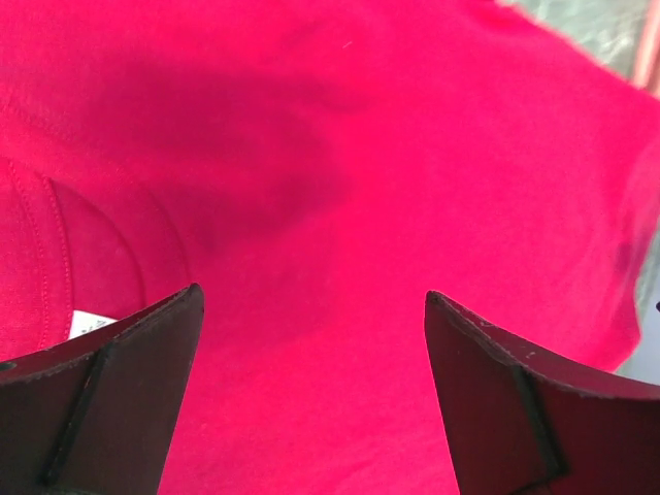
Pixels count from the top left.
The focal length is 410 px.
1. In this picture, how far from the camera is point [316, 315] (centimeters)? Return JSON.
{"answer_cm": 24.9}
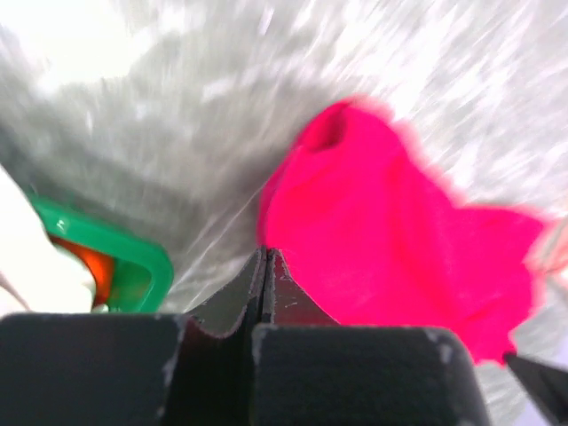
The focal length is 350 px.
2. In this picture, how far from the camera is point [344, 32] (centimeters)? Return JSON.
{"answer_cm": 25.9}
